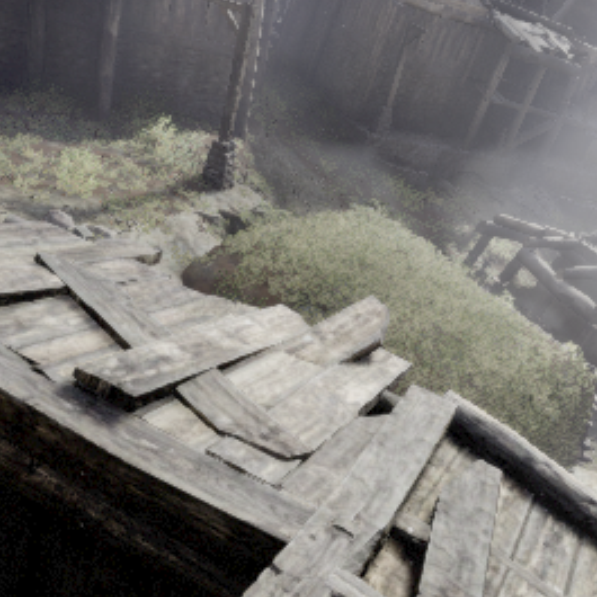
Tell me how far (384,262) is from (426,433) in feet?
43.1

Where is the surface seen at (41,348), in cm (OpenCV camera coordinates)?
(-174, 36, 493)

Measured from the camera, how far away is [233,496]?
4.02m

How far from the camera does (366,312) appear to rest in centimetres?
696

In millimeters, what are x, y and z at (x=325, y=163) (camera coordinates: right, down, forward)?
(1191, -5580, 31632)

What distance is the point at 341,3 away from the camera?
36883mm

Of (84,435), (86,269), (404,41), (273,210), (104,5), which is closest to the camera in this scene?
(84,435)

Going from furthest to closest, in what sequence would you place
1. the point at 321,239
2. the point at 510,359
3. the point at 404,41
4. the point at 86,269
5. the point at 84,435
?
1. the point at 404,41
2. the point at 321,239
3. the point at 510,359
4. the point at 86,269
5. the point at 84,435

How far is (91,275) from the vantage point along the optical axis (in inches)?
249

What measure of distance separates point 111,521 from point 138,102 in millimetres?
22481

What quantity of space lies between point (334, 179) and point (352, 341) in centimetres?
2515

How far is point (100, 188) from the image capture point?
744 inches

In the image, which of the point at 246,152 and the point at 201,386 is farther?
the point at 246,152

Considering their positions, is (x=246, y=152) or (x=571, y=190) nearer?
(x=246, y=152)

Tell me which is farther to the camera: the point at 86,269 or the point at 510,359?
the point at 510,359

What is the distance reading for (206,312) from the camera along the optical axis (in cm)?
664

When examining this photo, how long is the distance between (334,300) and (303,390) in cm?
1095

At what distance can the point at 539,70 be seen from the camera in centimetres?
3498

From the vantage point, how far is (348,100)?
116 ft

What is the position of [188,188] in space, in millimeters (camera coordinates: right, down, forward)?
(-3049, -2956, 20694)

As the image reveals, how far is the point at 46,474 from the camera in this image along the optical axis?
4.45 m

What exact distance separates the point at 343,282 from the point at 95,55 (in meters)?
13.4

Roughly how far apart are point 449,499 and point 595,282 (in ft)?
77.6
